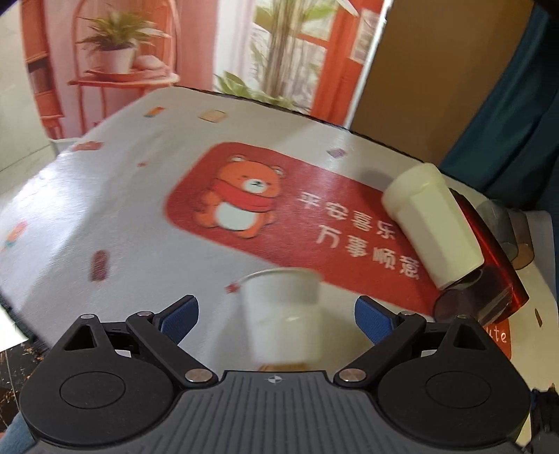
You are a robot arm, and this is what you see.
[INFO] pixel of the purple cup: not in view
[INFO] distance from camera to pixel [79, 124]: 72 centimeters
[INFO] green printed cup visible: 0
